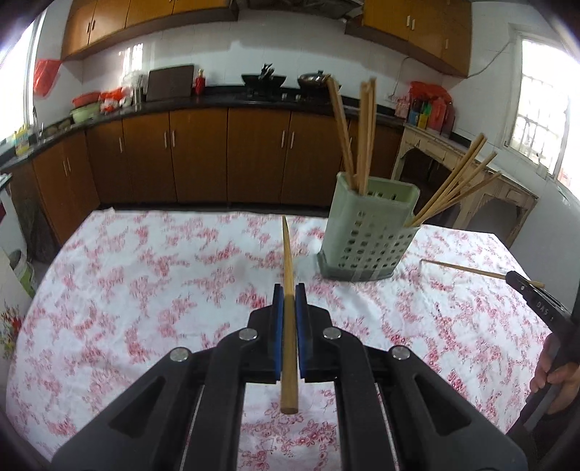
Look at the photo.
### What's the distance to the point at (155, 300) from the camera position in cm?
24.2 cm

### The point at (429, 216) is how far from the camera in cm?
25.7 cm

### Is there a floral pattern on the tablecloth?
Yes, a pink floral one.

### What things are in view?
Green holder, wooden sticks, floral tablecloth, cabinets, countertop, windows, black grippers

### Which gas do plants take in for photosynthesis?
Carbon dioxide

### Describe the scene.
A kitchen with dark wooden cabinets and a black countertop lies behind a table with a pink floral cloth. A green holder full of wooden sticks stands on the table, and black gripper parts reach in from the bottom and right edges. Light comes in through windows at the sides.

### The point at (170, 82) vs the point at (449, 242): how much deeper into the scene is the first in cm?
81.9 cm

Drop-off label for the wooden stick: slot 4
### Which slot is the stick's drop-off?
The stick should go in slot 4.

